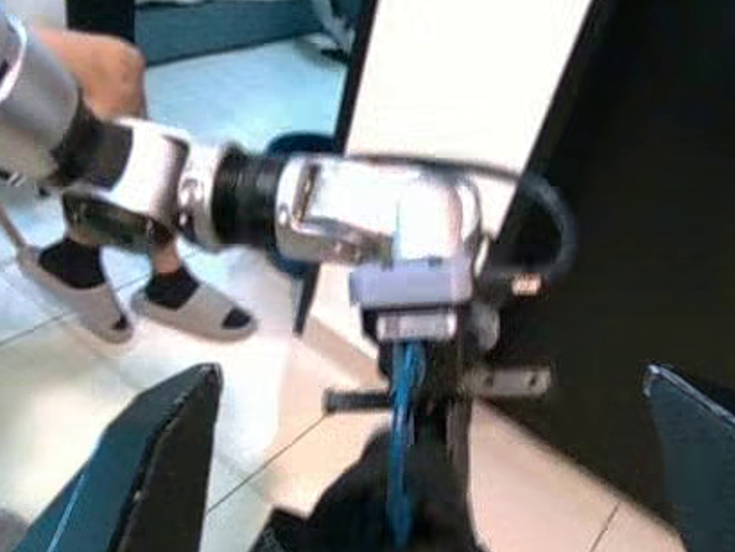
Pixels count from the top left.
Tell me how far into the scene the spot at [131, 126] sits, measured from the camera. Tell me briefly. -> The spot at [131, 126] is at a depth of 0.404 meters.
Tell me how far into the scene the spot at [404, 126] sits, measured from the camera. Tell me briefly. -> The spot at [404, 126] is at a depth of 1.019 meters.
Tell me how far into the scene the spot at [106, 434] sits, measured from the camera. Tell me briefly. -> The spot at [106, 434] is at a depth of 0.088 meters.
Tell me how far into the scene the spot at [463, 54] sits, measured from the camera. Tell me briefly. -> The spot at [463, 54] is at a depth of 0.947 meters.
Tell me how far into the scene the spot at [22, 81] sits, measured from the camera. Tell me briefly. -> The spot at [22, 81] is at a depth of 0.334 meters.
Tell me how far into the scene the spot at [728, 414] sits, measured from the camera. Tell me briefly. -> The spot at [728, 414] is at a depth of 0.089 meters.
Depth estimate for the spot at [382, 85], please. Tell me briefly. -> Along the camera's viewing axis, the spot at [382, 85] is 1.016 meters out.
